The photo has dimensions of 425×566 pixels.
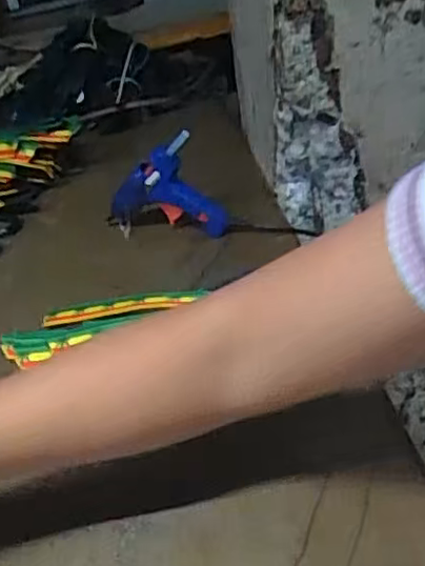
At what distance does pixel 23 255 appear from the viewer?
74.3 cm

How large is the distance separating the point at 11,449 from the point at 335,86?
1.411ft

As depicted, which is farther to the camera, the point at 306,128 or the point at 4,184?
the point at 4,184

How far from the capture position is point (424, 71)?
1.972ft

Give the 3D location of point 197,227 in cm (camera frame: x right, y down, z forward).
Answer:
(-1.6, -5.7, 68.4)

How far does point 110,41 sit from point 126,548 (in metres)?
0.922

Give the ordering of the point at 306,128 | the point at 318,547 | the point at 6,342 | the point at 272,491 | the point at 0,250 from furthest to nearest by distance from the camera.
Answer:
the point at 0,250, the point at 306,128, the point at 6,342, the point at 272,491, the point at 318,547

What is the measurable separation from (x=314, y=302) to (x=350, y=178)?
0.376 meters

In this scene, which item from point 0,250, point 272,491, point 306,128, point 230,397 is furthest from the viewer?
point 0,250

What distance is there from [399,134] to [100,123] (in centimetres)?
54.2

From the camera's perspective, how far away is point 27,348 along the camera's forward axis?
552 millimetres

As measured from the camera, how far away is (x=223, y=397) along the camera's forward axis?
332 millimetres

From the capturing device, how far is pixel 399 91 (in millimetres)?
606

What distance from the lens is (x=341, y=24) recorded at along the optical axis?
1.858 feet

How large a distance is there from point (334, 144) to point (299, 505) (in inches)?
14.46

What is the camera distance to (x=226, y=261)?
67.7cm

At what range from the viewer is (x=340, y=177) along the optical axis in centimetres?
66.3

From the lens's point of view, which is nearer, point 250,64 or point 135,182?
point 135,182

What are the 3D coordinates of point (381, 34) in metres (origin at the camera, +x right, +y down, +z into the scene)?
(0.142, -0.209, 0.578)

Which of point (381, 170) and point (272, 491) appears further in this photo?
point (381, 170)

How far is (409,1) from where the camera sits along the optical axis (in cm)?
56.6

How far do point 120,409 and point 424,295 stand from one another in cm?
16.3

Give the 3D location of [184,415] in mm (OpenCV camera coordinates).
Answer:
(-15, 70, 336)
